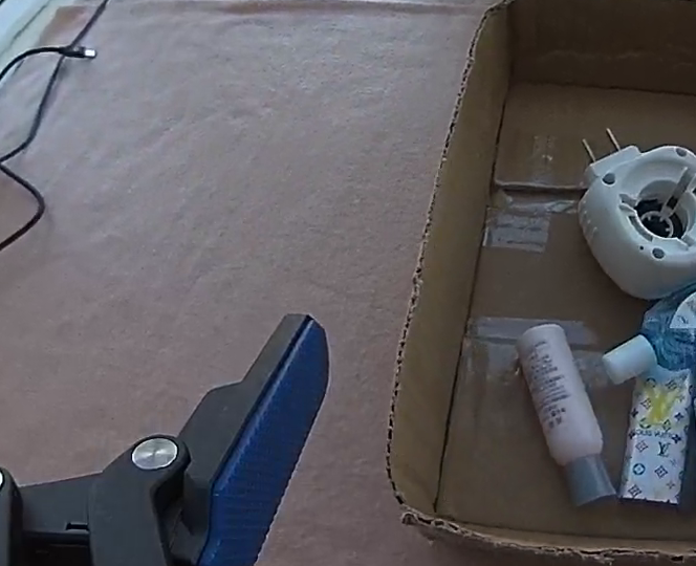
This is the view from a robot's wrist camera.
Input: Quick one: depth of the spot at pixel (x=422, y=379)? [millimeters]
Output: 223 millimeters.
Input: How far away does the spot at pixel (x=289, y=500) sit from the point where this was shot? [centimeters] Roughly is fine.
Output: 26 centimeters.
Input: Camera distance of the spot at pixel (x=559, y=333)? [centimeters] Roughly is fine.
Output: 24 centimeters.
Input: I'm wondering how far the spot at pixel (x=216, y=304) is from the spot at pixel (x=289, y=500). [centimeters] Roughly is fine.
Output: 10 centimeters.
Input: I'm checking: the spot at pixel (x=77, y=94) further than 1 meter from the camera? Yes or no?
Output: No.
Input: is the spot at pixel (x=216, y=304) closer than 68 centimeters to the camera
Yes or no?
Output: Yes.
